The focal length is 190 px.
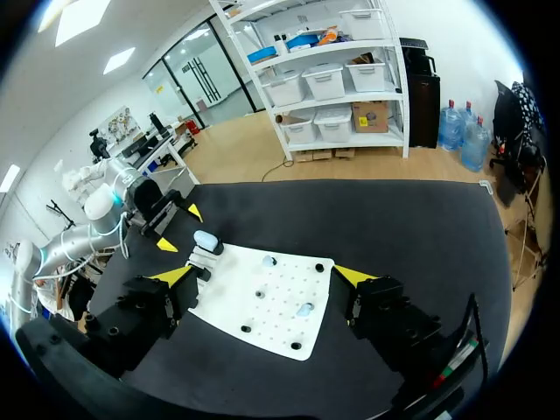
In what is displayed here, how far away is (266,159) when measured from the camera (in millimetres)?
2058

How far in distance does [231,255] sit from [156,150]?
1.766m

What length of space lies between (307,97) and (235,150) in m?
1.482

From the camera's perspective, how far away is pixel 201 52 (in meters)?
2.626

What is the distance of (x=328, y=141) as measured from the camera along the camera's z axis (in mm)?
1531

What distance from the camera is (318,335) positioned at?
0.198m

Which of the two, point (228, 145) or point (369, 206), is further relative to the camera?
point (228, 145)

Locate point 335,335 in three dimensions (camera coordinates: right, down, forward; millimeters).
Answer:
(88, 174, 189)

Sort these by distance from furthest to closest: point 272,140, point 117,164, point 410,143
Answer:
point 272,140 > point 410,143 > point 117,164

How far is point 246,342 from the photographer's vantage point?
0.724 feet

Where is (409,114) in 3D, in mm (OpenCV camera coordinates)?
(1087, -703, 1004)

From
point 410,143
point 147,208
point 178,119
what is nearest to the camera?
point 147,208

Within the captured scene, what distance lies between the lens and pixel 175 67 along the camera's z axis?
2.960m

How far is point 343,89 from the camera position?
1.084 m

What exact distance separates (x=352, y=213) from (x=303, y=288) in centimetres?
15.9

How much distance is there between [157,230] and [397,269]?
594 millimetres

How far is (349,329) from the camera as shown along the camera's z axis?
18.8 centimetres

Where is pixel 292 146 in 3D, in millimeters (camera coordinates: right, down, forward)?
(227, -564, 1736)

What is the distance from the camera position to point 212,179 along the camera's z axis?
2258 millimetres

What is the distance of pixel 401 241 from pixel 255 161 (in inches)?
79.01

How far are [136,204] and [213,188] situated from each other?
0.855 feet

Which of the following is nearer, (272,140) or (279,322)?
(279,322)
